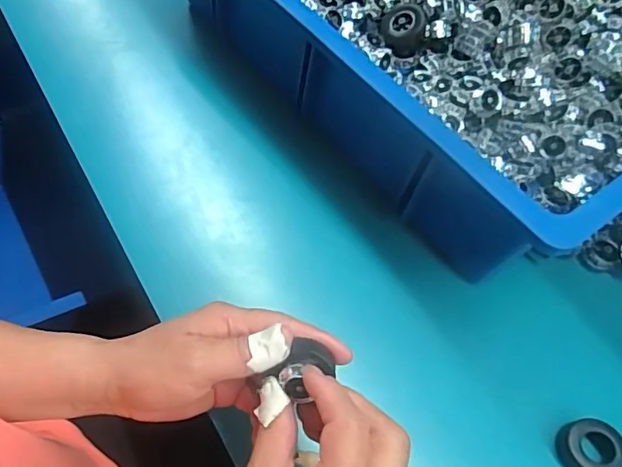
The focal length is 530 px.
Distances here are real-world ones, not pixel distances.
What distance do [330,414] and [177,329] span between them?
99 millimetres

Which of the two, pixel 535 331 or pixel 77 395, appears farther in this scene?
pixel 535 331

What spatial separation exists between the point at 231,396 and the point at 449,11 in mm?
405

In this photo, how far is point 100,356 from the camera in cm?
29.8

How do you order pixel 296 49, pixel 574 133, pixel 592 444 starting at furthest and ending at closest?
1. pixel 574 133
2. pixel 296 49
3. pixel 592 444

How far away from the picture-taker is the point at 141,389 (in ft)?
0.93

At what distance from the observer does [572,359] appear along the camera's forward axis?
1.501 ft

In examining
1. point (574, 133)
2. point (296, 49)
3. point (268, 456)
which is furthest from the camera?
point (574, 133)

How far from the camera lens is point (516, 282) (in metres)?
0.47

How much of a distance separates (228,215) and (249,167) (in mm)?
53

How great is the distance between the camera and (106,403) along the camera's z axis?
301 millimetres

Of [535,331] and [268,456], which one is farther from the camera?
[535,331]

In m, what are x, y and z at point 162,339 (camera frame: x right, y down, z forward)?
(-0.087, 0.062, 0.293)

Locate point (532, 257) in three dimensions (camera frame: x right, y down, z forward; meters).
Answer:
(0.169, 0.021, 0.474)

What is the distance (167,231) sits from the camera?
0.43 meters

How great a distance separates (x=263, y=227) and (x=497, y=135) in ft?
0.69

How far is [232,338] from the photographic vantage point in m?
0.30

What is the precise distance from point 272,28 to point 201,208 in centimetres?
16.1

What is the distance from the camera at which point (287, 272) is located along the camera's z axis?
1.445 feet

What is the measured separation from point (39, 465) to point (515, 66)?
19.52 inches

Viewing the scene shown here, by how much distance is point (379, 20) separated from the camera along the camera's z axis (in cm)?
55.3

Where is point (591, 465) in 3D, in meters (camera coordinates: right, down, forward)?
(0.177, 0.154, 0.390)

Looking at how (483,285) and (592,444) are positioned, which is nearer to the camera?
(592,444)
